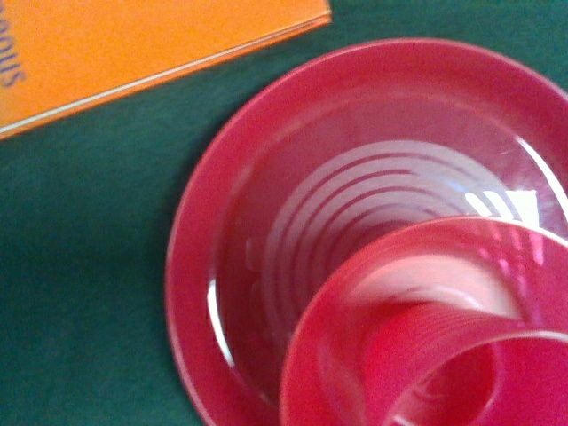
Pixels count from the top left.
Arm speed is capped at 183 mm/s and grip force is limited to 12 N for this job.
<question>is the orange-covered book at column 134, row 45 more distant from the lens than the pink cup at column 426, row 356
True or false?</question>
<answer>True</answer>
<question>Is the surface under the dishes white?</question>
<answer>No, the surface is dark green.</answer>
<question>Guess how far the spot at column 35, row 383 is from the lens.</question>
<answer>8.9 inches</answer>
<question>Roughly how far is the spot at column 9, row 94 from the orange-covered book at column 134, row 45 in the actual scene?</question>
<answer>2.1 inches</answer>
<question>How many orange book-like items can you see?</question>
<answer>Just one.</answer>
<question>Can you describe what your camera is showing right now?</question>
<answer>I see shiny reddish-pink plastic dishes, including a large plate with smaller round pieces on top of it, on a dark green surface next to an orange book-like item.</answer>
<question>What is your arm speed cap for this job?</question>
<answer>183 mm/s.</answer>
